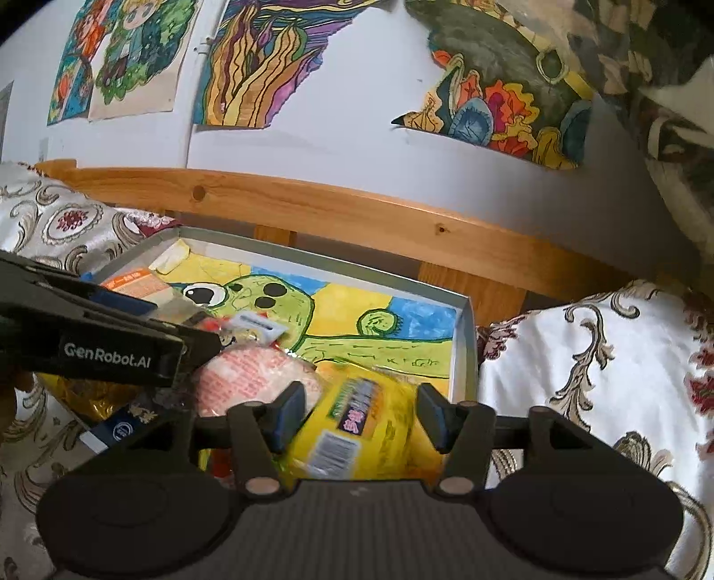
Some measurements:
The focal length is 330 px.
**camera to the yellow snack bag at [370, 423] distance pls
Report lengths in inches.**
5.0

